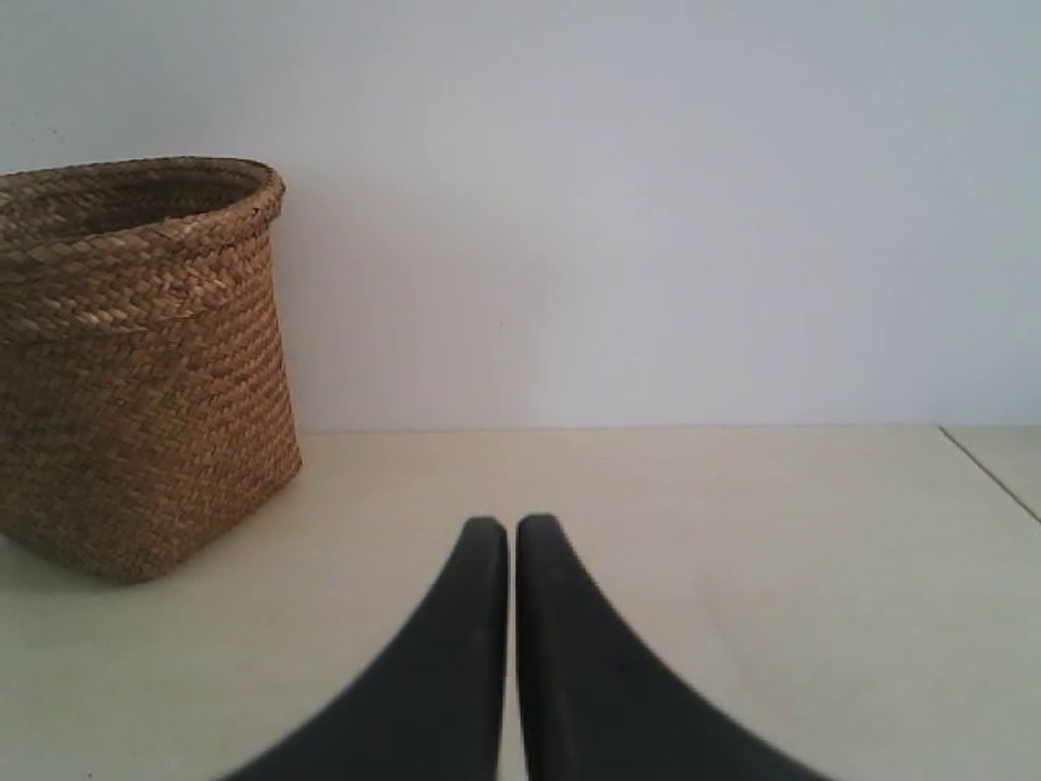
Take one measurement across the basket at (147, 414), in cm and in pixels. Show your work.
True size ≈ 30.6 cm
Edge pixels: (150, 160), (150, 578)
Size in the image = 578 - 160 = 418 px
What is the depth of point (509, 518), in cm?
58.4
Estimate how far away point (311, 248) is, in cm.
64.1
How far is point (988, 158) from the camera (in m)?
0.604
